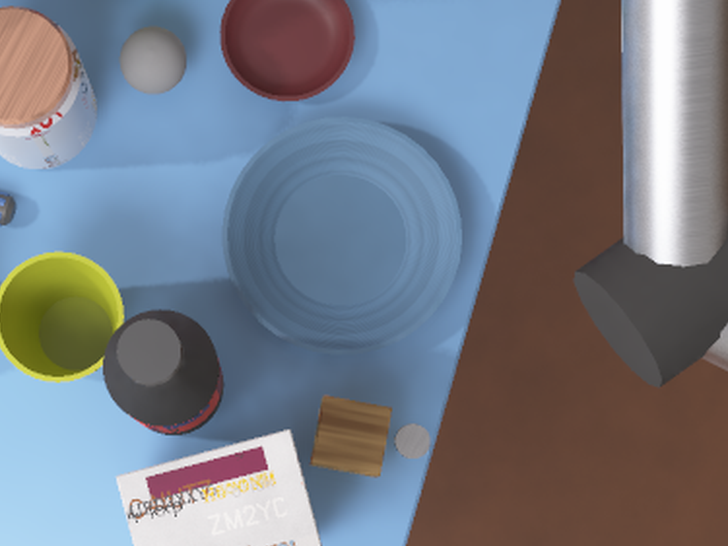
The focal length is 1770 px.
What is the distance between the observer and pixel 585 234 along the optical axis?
1.871m

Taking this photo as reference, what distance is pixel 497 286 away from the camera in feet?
6.098

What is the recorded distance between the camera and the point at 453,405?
6.036 ft

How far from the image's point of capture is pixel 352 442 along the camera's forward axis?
101.2 cm

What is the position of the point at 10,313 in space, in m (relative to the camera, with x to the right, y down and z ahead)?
(-0.197, 0.022, 0.980)

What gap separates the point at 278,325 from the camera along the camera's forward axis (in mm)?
1038

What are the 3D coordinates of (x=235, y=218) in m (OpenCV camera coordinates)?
(-0.076, -0.032, 1.046)

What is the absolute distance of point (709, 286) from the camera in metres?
0.744

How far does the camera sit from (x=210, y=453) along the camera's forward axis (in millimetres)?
874

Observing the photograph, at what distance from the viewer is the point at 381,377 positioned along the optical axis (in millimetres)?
1058

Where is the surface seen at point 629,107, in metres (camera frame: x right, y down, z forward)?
(0.107, -0.067, 0.731)

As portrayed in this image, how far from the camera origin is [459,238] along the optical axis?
1050mm
